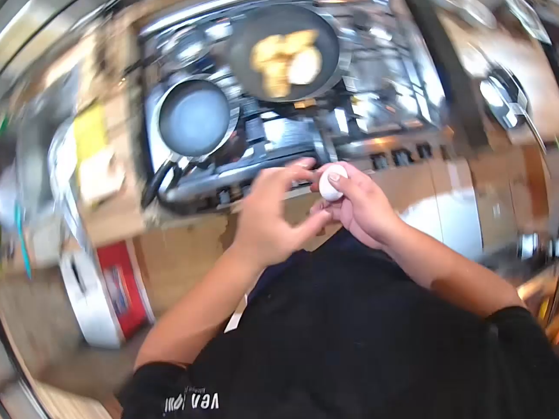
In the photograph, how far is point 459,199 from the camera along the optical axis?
1351mm

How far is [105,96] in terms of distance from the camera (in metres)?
0.560

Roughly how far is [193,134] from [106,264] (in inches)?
43.72

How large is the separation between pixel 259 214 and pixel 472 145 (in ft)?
2.175

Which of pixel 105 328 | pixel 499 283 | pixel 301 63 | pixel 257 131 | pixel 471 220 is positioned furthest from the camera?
pixel 471 220

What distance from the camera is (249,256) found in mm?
367

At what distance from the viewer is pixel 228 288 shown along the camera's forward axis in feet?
1.220

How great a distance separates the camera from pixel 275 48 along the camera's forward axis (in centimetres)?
55.6

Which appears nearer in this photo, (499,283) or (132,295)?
(499,283)

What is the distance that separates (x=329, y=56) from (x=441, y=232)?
1.312 metres

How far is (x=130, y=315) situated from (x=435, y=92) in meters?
1.736

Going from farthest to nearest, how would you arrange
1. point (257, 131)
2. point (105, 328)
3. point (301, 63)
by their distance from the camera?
1. point (105, 328)
2. point (257, 131)
3. point (301, 63)

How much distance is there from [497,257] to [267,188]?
175.0 cm

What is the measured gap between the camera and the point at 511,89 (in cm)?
45.5

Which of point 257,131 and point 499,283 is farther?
point 257,131

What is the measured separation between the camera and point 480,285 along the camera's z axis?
0.293 meters

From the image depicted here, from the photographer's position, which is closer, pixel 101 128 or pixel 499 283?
pixel 499 283

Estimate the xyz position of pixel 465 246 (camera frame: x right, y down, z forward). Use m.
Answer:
(1.162, 0.234, 1.360)

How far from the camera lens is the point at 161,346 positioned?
34.6cm

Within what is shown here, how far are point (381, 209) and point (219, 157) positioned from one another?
1.542 feet

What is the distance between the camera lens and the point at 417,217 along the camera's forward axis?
140.7 centimetres

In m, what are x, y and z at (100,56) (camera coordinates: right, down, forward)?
(-0.527, -0.442, 0.545)

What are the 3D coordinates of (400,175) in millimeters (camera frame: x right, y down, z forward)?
(676, -195, 1379)
